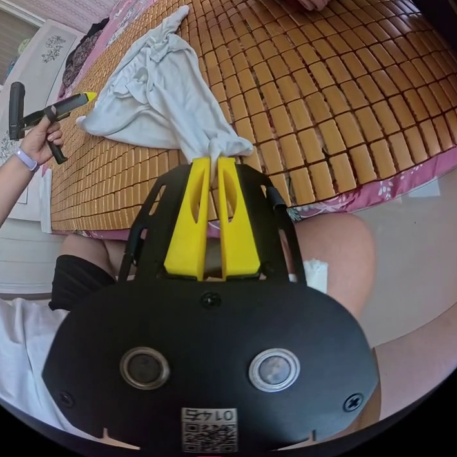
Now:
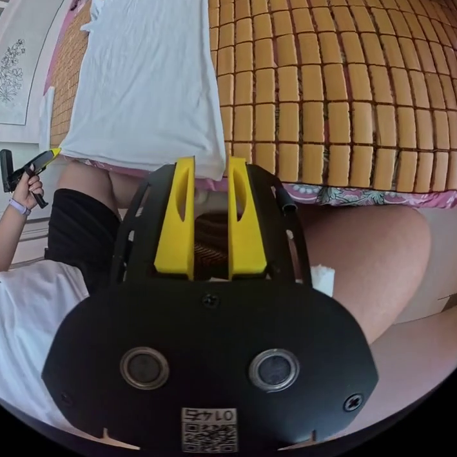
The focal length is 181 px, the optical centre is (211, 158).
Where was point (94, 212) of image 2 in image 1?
[92, 273]
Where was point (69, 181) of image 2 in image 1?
[70, 249]
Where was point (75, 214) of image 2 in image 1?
[76, 275]
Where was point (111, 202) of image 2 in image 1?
[108, 267]
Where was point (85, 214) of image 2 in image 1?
[84, 274]
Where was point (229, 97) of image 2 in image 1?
[166, 167]
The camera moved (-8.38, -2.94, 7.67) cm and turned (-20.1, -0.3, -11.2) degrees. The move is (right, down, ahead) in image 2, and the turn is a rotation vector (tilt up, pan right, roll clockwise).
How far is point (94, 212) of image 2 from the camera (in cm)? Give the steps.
In image 1: (92, 273)
Lens distortion: too large to triangulate
Estimated depth ~ 37.0 cm
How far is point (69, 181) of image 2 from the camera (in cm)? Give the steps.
In image 1: (70, 249)
Lens distortion: too large to triangulate
Estimated depth ~ 40.0 cm
